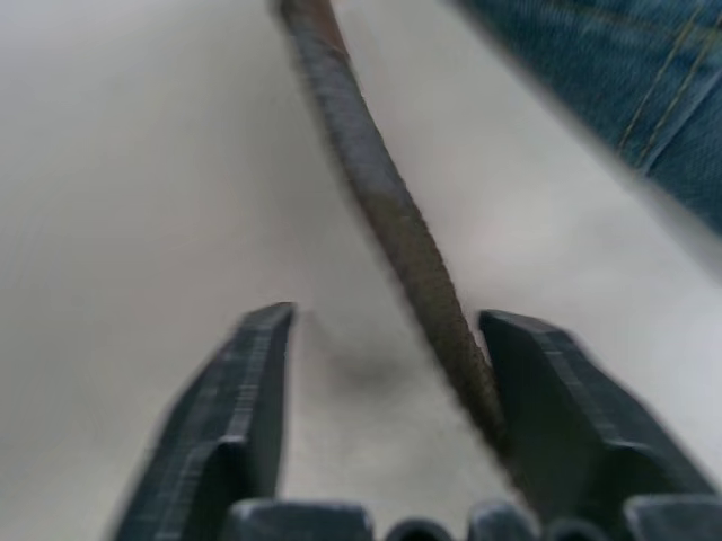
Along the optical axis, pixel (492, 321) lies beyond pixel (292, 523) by 39 millimetres.
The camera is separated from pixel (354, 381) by 97 millimetres.
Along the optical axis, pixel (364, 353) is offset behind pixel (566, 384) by 32 millimetres.
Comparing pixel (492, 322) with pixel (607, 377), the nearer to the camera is pixel (607, 377).
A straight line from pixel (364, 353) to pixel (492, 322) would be 29 millimetres long.
